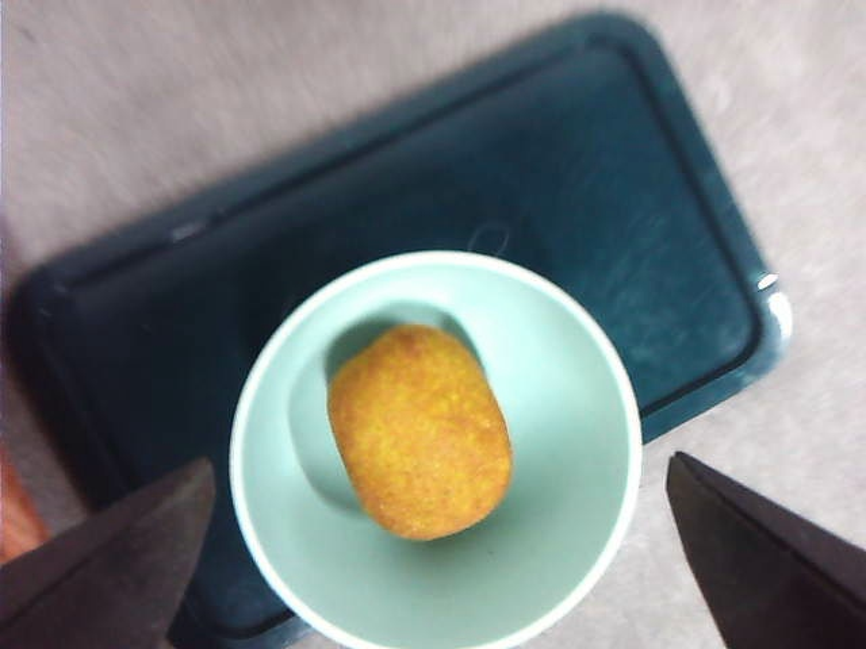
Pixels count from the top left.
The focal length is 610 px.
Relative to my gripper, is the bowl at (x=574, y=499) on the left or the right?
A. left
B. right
B
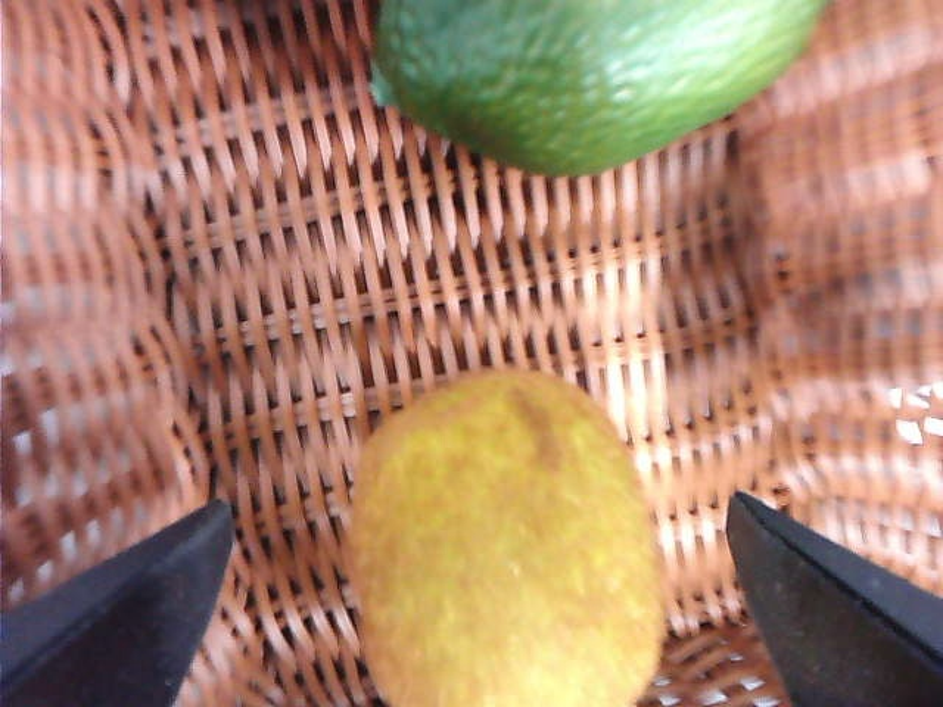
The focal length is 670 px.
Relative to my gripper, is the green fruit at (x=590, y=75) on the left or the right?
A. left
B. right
B
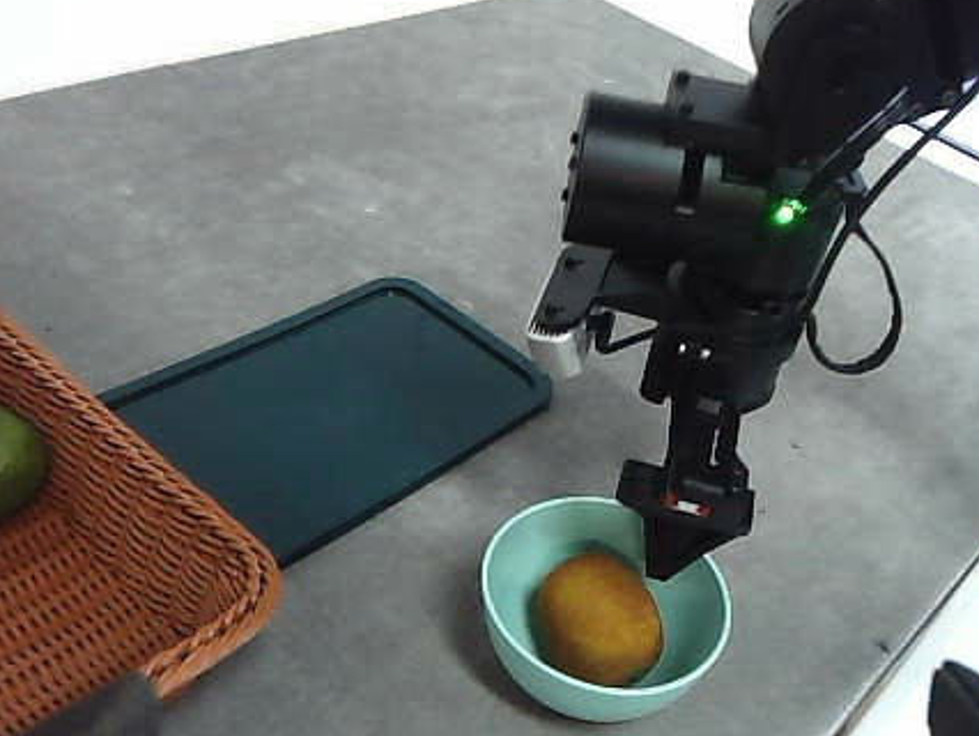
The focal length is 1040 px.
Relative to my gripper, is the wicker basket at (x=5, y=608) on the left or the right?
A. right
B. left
B
